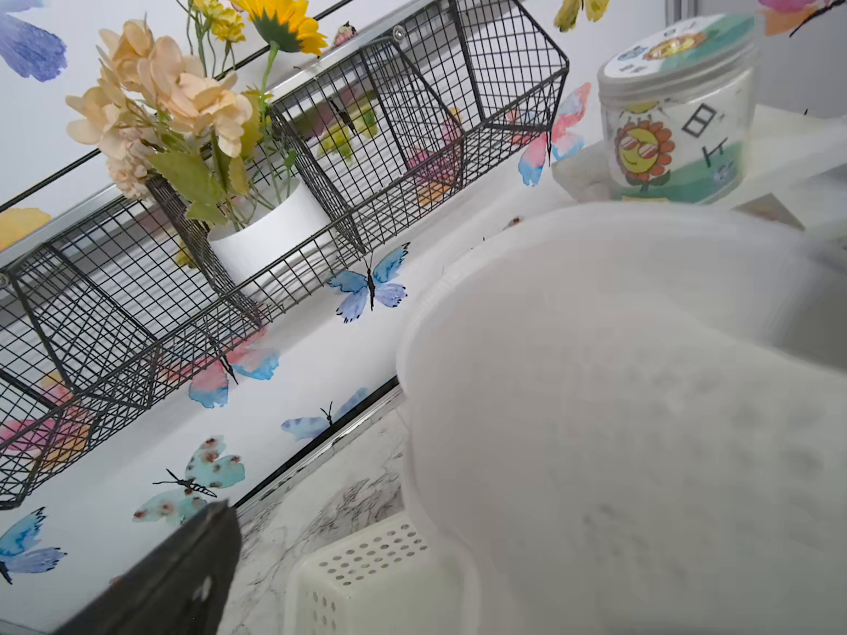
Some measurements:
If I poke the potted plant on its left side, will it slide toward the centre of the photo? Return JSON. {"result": "yes"}
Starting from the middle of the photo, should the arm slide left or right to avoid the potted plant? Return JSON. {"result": "right"}
